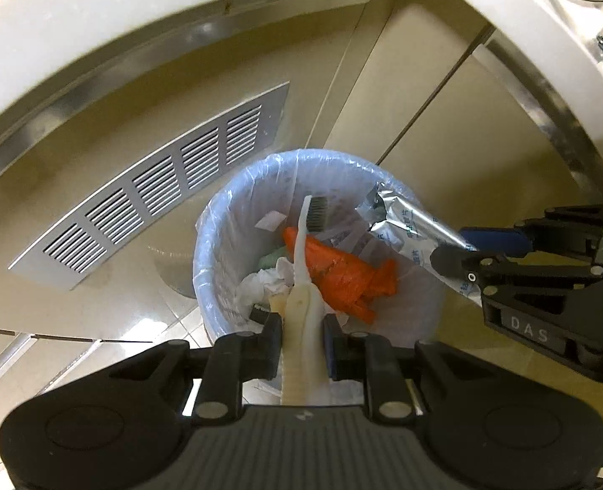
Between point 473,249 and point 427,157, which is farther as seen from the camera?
point 427,157

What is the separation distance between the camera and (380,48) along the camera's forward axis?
0.24 metres

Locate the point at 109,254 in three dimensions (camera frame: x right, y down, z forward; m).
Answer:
(-0.157, 0.008, 0.223)

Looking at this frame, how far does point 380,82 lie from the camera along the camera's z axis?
266 mm

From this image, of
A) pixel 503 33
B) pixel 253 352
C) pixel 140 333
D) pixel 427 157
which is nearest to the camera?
pixel 253 352

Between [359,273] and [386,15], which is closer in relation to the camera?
[386,15]

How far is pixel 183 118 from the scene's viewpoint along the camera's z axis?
167 mm

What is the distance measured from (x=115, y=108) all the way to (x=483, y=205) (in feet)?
0.99

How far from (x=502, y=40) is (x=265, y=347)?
0.24m

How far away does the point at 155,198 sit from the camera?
0.702ft

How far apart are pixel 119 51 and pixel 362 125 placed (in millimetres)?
277

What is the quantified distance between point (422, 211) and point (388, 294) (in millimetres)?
190

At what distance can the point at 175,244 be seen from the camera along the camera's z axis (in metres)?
0.31

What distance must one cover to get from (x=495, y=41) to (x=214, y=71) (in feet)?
0.63

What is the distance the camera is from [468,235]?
0.18m

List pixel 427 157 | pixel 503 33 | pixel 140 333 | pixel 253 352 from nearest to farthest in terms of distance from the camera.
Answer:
pixel 253 352 → pixel 503 33 → pixel 427 157 → pixel 140 333

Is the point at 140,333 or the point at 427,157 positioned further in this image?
the point at 140,333

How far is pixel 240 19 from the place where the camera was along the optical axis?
0.12 metres

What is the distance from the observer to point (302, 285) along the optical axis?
0.17 m

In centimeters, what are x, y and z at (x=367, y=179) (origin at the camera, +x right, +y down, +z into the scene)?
(7.2, -7.1, 33.2)

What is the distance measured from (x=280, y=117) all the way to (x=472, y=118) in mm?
162

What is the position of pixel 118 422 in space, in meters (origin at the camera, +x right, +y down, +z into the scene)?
(-0.039, 0.037, 0.050)

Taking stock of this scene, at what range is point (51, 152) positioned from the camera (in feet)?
0.35
